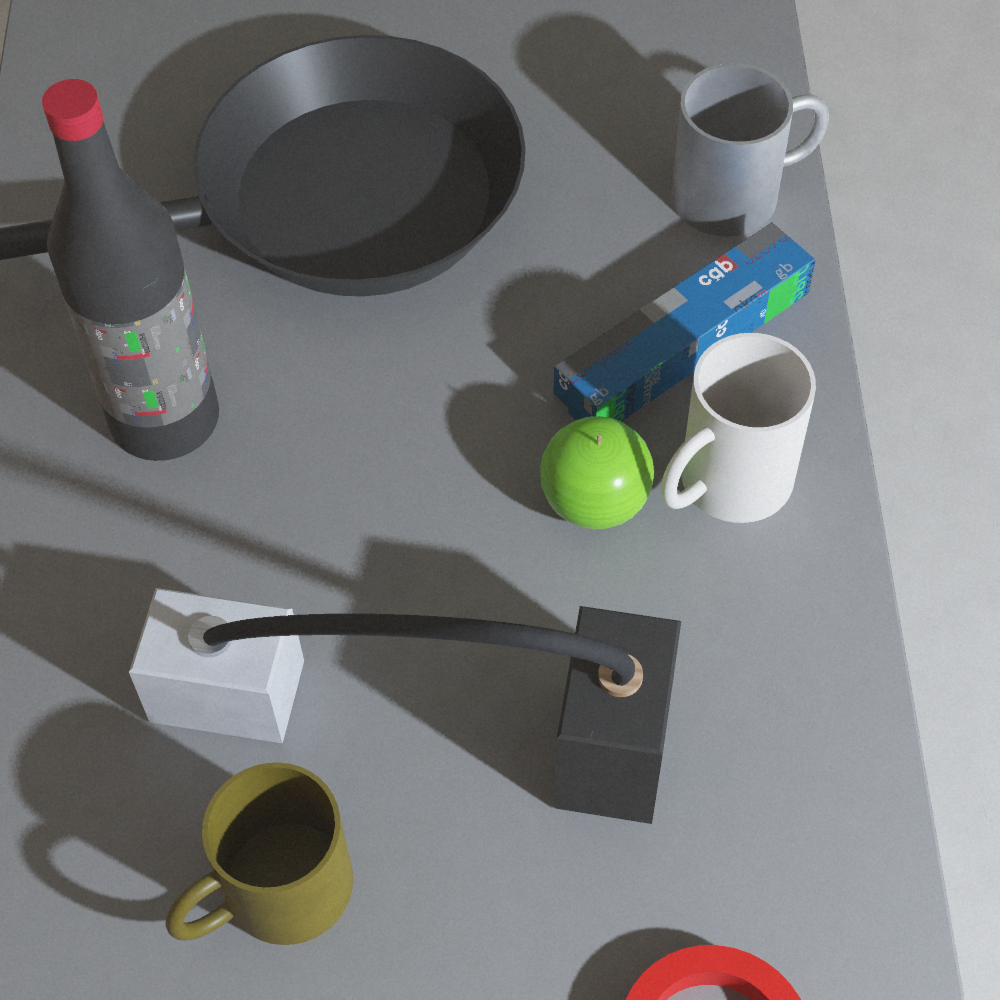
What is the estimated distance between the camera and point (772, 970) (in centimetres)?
100.2

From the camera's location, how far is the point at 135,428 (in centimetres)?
118.6

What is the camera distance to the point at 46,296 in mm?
1293

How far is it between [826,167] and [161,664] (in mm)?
1450

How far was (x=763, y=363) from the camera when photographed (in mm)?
1155

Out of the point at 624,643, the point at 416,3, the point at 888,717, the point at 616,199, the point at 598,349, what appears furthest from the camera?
the point at 416,3

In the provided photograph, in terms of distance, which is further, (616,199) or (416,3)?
(416,3)

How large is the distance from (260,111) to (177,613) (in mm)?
460

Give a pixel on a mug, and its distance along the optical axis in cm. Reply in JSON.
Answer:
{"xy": [271, 849], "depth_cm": 106.5}

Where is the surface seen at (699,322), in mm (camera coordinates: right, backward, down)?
(135, -1225, -121)

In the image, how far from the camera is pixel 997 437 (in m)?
2.046

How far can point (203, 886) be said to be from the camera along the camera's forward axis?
97.8cm

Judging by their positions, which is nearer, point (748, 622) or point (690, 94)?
point (748, 622)

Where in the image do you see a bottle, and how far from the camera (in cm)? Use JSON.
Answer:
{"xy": [126, 289], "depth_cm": 106.5}

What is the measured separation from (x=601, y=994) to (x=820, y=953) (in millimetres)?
128

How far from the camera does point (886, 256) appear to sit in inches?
86.15

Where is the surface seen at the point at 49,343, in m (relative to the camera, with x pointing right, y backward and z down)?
(-0.317, -1.271, -0.110)

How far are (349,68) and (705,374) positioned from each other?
0.418 metres

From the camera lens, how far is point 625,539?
1.180 m
